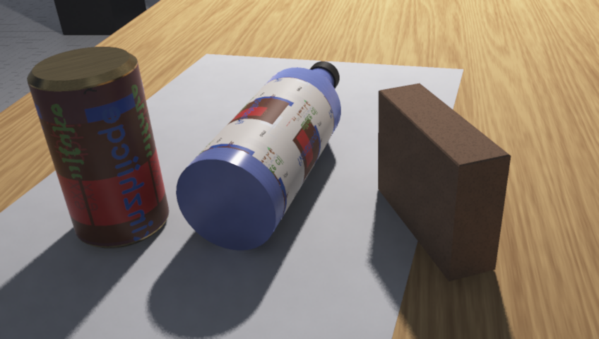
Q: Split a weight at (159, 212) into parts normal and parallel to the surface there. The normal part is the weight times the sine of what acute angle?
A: roughly 0 deg
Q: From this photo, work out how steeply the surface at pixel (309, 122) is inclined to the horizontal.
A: roughly 56 deg
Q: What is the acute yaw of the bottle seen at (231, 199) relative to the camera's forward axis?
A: roughly 21 deg
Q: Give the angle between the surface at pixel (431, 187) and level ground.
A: roughly 90 deg
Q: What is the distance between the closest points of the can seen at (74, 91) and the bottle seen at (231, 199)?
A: roughly 2 centimeters
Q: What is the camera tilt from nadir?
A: roughly 59 deg
